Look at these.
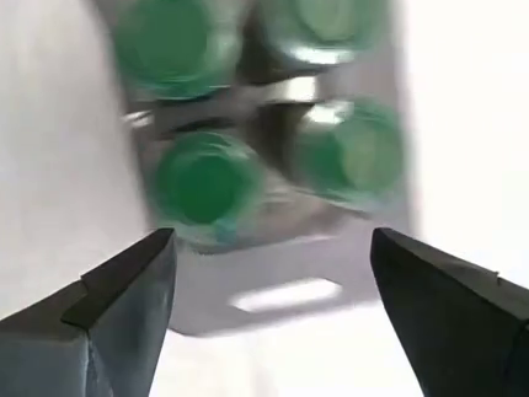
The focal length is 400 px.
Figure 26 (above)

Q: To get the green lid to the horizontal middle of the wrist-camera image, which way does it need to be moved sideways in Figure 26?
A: left
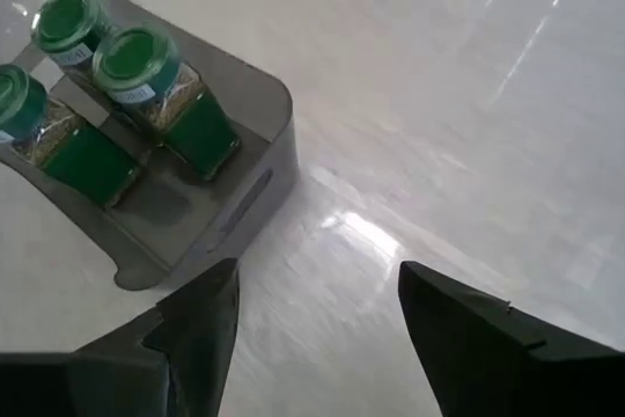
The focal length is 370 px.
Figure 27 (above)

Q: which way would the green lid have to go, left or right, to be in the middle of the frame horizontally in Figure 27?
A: right
